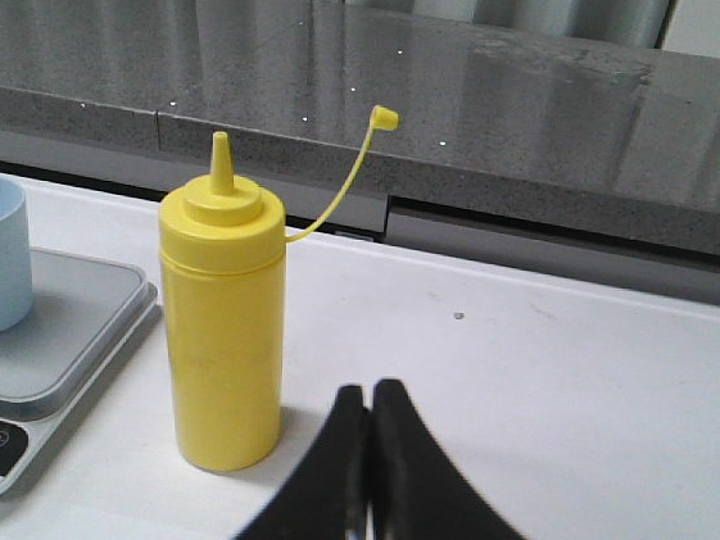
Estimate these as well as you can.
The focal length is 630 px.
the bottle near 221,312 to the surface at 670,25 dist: 98.5 centimetres
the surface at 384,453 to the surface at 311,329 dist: 41.1 centimetres
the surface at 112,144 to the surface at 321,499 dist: 61.8 centimetres
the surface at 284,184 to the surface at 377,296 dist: 15.7 centimetres
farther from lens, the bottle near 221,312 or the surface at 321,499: the bottle near 221,312
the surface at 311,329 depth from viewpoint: 50.2 centimetres
